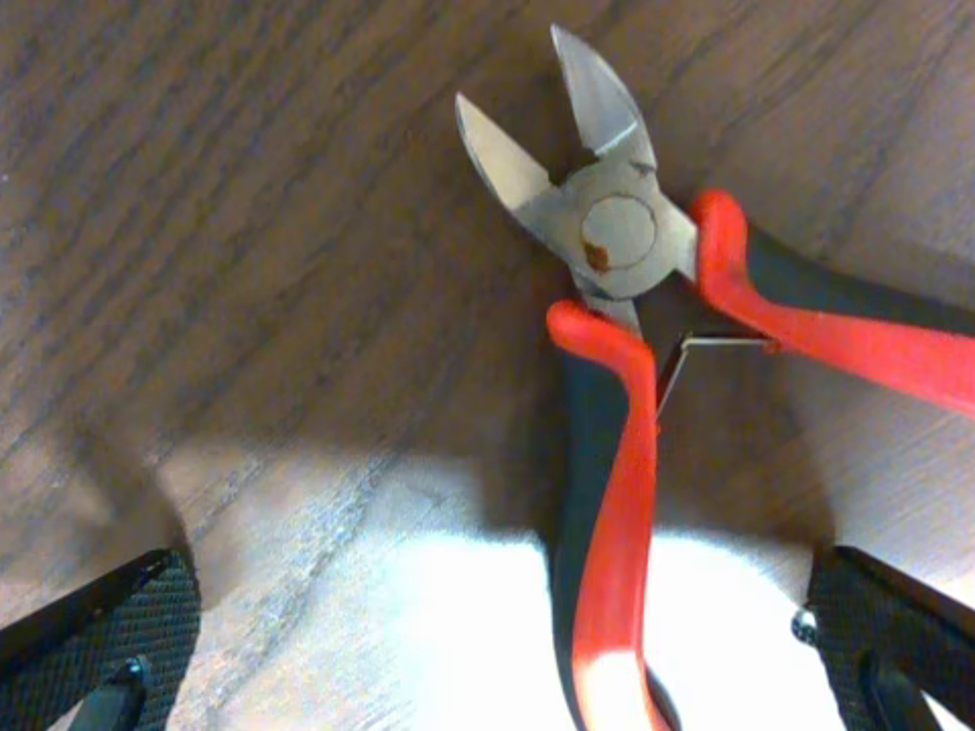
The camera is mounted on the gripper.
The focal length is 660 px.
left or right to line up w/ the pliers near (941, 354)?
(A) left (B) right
B
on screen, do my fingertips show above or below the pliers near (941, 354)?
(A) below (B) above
A
